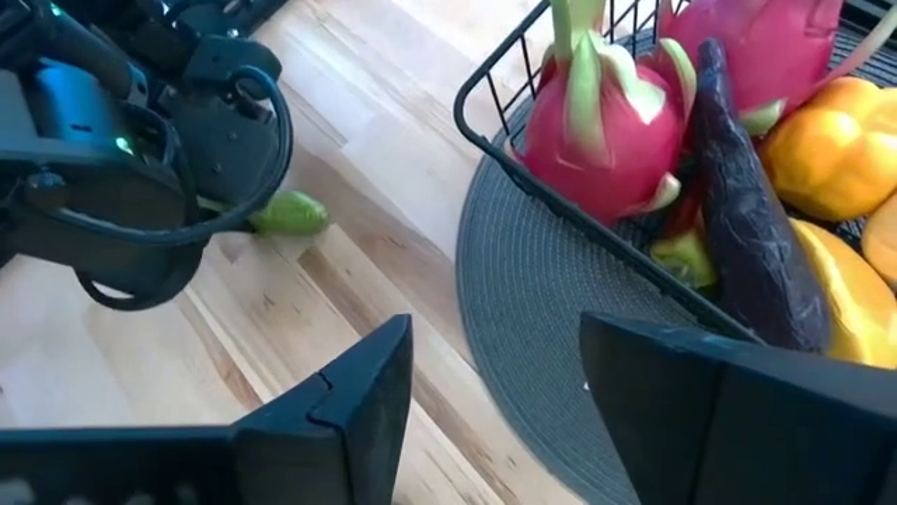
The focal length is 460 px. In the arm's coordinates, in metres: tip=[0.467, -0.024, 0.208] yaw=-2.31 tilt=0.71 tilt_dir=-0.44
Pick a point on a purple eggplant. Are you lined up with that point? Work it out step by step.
Purple eggplant: pixel (751, 223)
Going straight down, the gripper lands at: (551, 376)
Gap right in the picture ~ 0.103 m
Gap up in the picture ~ 0.065 m
Picture right, in the arm's axes = (cos(yaw), sin(yaw)) = (cos(-2.31), sin(-2.31)) = (-0.674, -0.739)
Picture up, in the arm's axes = (-sin(yaw), cos(yaw)) = (0.739, -0.674)
Move = gap right * picture right + gap up * picture up = 0.103 * (-0.674, -0.739) + 0.065 * (0.739, -0.674) = (-0.021, -0.120) m
New position = tip + move = (0.467, -0.024) + (-0.021, -0.120) = (0.446, -0.144) m
Distance to move = sqrt((-0.021)**2 + (-0.120)**2) = 0.122 m
Lined up (within 0.02 m)? 0.122 >= 0.02, so no
